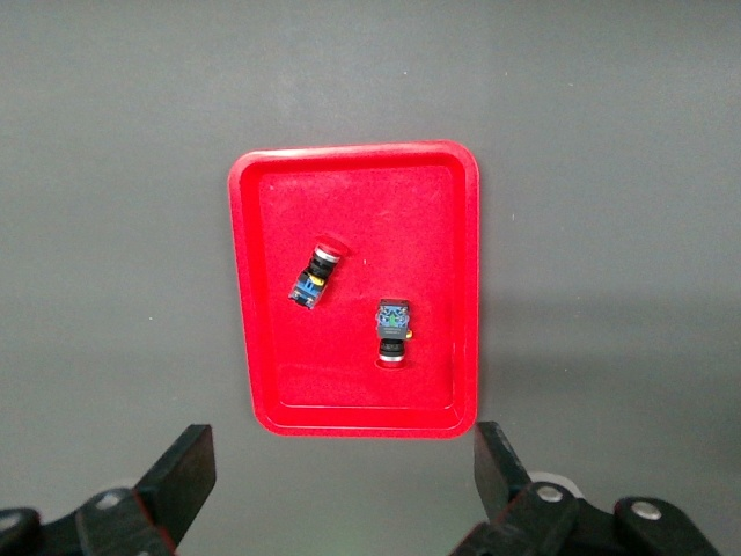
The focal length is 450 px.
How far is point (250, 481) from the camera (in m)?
0.597
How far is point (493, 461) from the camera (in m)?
0.125
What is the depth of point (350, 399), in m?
0.554
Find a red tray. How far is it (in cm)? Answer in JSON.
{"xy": [397, 203], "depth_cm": 49.4}
